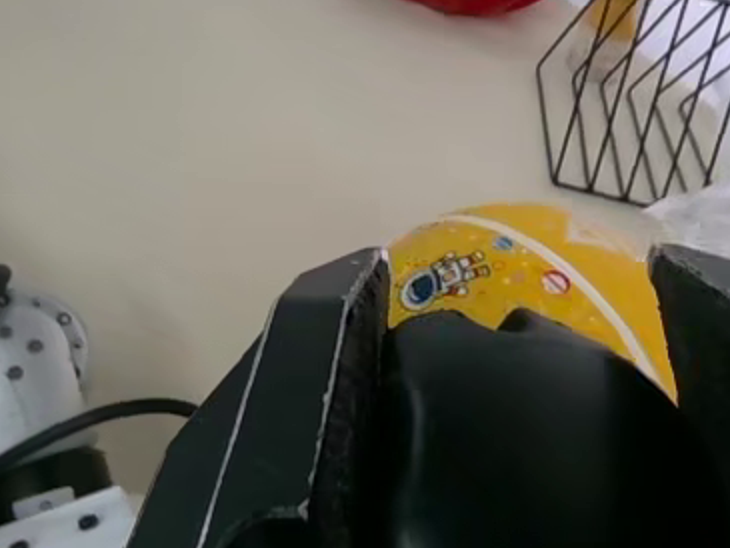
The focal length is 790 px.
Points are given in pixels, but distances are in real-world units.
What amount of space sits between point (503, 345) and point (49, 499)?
262 millimetres

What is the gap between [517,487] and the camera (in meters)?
0.070

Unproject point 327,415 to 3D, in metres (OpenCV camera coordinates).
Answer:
(-0.003, 0.011, 0.066)

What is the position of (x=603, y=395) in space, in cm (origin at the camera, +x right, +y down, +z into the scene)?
(2.4, 1.2, 7.9)

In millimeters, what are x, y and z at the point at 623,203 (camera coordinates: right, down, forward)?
(207, -56, 615)

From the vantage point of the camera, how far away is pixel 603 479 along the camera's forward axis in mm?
71

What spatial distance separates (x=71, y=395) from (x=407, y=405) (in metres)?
0.276

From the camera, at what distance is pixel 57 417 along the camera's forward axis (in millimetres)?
315

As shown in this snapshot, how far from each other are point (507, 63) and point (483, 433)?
72.0 centimetres

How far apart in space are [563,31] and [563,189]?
28.8cm

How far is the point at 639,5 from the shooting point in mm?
693

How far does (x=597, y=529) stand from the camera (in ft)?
0.224

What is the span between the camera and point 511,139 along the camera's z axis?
25.85 inches

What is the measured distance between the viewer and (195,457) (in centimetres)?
6.5

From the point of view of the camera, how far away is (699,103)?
75.6 cm

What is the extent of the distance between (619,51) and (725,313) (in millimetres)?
736

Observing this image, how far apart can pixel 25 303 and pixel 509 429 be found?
0.300 m

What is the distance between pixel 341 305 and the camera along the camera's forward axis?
0.077 metres
